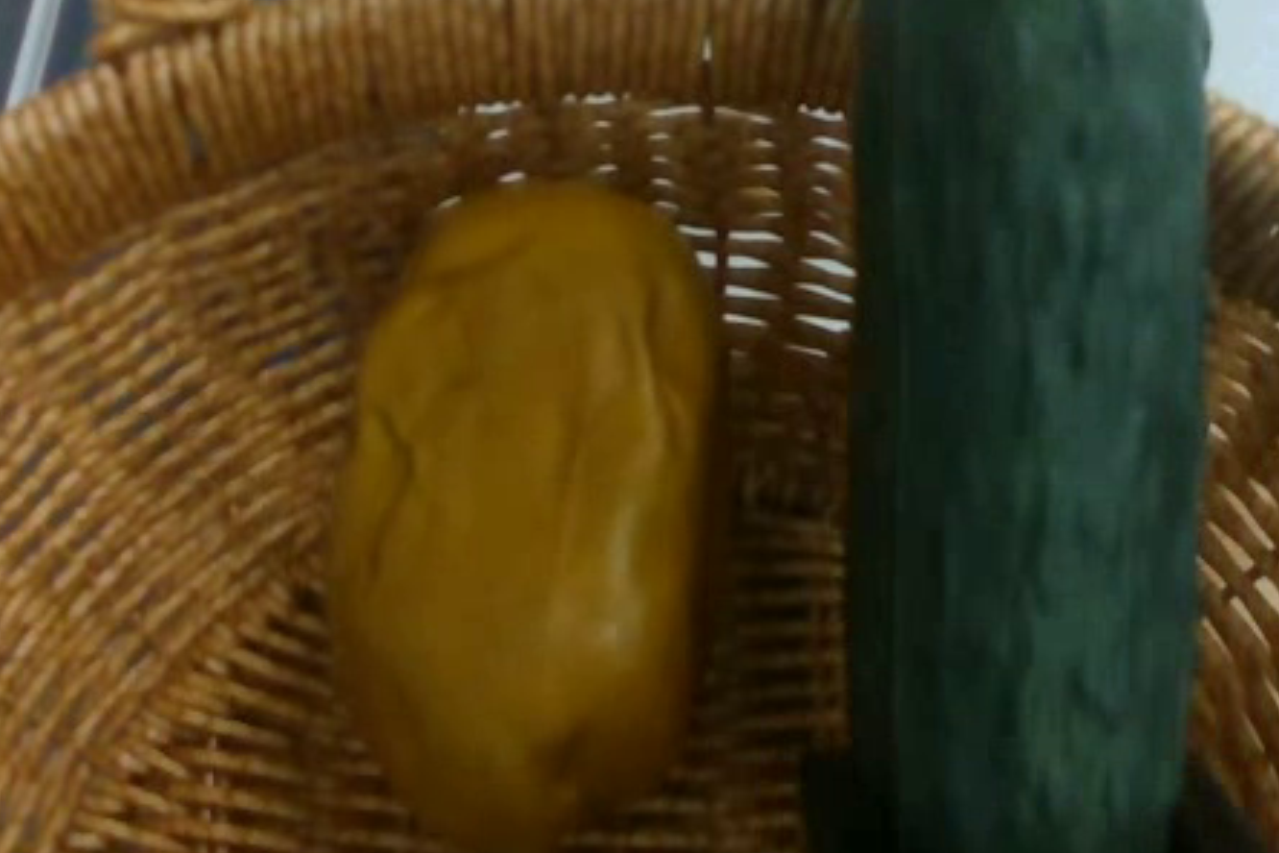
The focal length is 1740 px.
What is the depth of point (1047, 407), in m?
0.147
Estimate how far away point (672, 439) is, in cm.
22.1
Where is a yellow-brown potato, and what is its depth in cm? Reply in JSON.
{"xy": [528, 502], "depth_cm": 21.6}
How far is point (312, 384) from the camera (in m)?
0.275
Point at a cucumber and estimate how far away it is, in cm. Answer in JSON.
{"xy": [1035, 416], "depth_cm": 14.7}
